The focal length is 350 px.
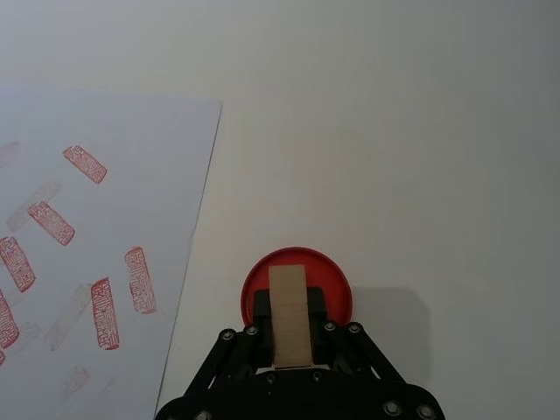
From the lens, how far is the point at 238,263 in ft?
0.70

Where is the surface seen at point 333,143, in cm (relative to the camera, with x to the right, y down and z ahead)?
(4.0, -4.7, 24.2)

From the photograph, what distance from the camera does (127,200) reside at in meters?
0.23

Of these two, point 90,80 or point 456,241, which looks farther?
point 90,80

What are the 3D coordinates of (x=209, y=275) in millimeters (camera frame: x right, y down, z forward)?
(-42, 40, 213)

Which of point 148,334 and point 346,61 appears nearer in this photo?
point 148,334

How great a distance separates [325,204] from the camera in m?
0.23

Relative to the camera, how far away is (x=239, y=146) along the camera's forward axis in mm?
244

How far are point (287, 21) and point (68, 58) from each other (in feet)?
0.59

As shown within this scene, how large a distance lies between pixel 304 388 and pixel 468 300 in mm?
143

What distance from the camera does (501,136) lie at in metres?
0.24

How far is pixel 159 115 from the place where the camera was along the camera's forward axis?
25.5 cm

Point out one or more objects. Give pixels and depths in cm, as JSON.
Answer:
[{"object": "stamp", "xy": [289, 313], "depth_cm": 15.9}]

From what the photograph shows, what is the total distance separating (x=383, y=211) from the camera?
22.4cm

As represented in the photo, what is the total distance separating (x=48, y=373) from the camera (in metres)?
0.20

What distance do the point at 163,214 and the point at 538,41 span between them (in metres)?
0.31

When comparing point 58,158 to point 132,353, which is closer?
point 132,353

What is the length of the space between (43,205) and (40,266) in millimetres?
43
